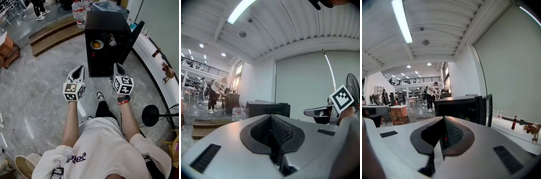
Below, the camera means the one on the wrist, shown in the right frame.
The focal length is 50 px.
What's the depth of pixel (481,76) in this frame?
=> 146.2 cm
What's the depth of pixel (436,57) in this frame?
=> 238.1 cm
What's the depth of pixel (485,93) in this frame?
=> 141.4 cm
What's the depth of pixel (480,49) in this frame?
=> 143.8 cm
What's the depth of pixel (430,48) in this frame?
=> 186.9 cm
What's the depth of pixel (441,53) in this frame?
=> 235.7 cm
